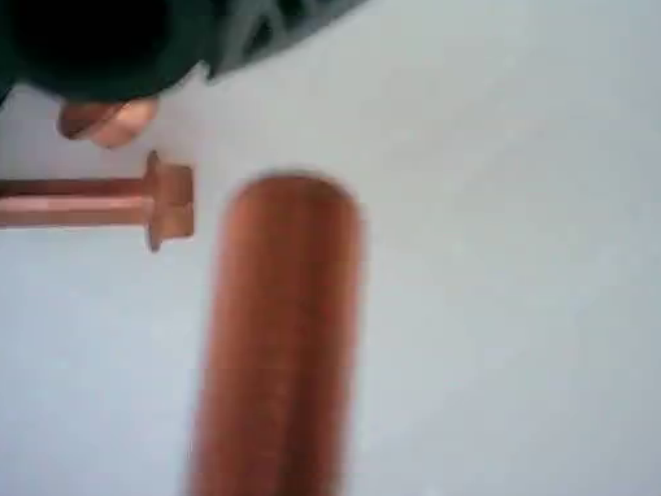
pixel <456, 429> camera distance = 18cm
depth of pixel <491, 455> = 18cm
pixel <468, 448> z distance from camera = 18cm
